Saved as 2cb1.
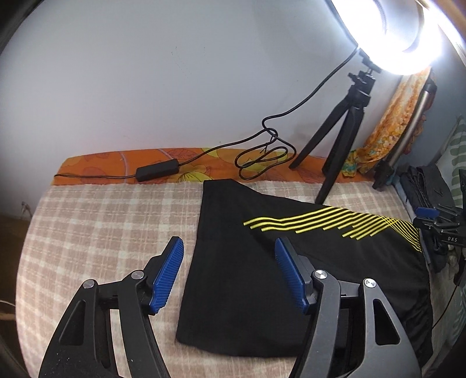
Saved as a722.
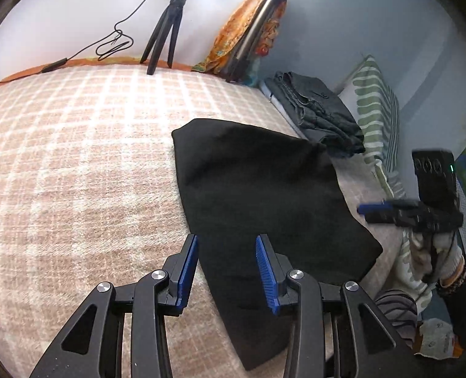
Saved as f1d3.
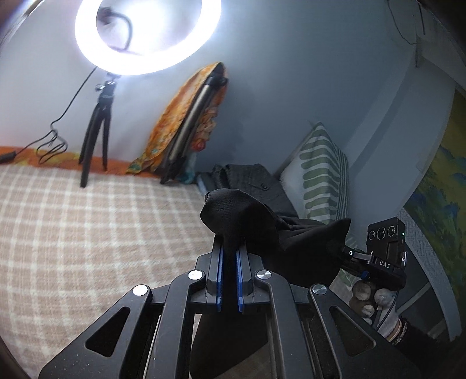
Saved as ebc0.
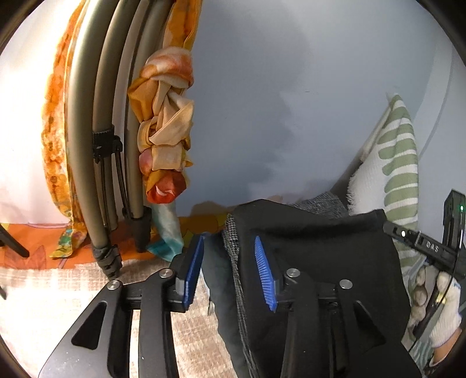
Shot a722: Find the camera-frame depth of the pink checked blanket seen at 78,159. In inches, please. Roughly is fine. 6
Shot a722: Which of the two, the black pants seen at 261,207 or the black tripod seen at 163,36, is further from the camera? black tripod
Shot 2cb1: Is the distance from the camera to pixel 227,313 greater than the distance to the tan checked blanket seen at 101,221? nope
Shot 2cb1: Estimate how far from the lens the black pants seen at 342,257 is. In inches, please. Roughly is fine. 8
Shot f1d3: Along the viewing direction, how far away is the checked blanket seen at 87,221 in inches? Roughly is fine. 9
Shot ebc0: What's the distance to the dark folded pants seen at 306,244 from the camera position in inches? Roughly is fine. 6
